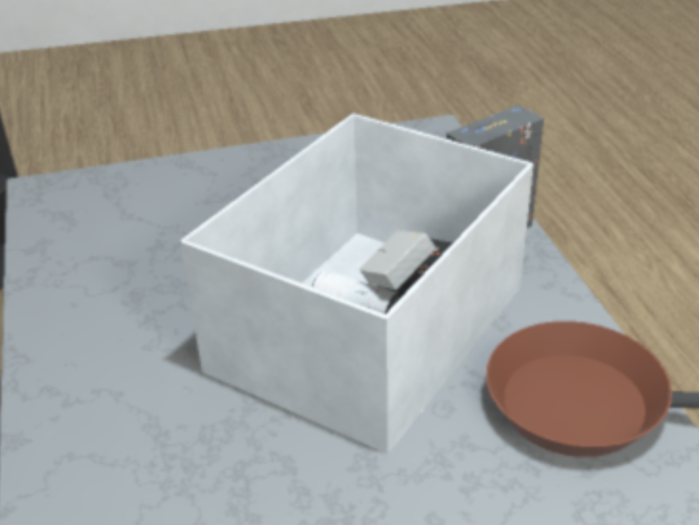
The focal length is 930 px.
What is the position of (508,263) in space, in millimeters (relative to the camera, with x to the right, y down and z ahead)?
(231, 2, 1351)

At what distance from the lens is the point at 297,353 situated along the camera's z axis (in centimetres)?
116.2

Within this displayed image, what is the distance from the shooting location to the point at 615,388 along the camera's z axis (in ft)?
4.09

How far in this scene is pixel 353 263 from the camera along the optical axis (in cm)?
149.8

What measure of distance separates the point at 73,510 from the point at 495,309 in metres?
0.64

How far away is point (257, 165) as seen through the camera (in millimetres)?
1765

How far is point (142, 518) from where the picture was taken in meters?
1.10

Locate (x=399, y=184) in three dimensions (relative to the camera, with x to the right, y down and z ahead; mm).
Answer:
(78, -120, 1461)

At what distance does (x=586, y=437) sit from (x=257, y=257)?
514 millimetres

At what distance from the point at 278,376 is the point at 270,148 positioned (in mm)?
712

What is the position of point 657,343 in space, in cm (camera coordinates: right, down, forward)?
(79.7, 21.1, 237.6)

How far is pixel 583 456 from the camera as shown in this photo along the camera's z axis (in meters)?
1.15

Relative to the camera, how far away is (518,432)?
1190 mm

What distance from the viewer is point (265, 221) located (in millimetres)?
1318

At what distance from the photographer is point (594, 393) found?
1.24 m
